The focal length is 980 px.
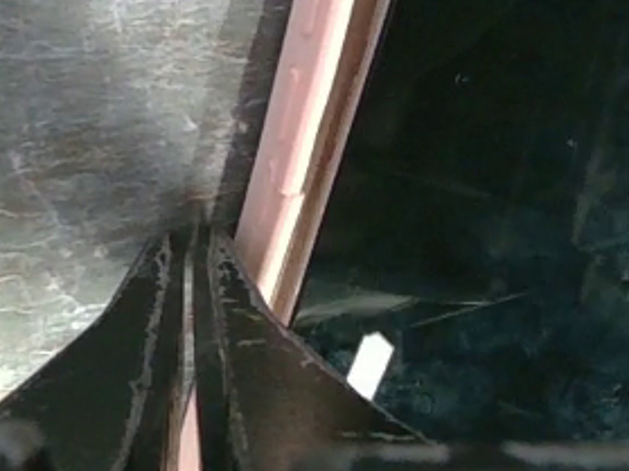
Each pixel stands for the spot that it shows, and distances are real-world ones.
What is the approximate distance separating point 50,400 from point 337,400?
0.082ft

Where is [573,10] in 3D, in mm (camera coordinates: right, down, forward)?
(37, -33, 144)

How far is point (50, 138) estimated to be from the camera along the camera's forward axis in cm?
12.9

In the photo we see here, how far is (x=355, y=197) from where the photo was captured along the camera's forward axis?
150mm

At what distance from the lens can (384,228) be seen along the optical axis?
155 millimetres

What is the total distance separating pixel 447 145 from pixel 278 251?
0.030m

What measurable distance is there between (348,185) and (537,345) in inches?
2.18

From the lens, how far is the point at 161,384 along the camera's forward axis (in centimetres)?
9.0

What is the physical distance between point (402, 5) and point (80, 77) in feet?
0.147

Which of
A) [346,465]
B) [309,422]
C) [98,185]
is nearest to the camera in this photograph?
[346,465]

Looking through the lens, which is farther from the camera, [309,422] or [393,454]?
[309,422]

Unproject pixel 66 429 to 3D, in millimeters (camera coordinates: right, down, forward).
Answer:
(-20, 15, 77)

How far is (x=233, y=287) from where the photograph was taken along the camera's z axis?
0.118m

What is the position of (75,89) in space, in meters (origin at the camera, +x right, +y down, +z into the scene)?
(-0.032, -0.020, 0.126)

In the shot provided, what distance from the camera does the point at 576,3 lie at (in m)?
0.143

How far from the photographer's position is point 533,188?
16.1cm

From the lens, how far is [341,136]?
0.142 m

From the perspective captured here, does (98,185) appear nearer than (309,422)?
No

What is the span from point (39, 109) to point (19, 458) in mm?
99

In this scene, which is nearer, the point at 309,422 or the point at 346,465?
the point at 346,465

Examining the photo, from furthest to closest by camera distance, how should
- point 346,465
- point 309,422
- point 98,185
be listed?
point 98,185, point 309,422, point 346,465

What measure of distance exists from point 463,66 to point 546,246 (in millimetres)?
41

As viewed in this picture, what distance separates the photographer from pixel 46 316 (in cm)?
14.7
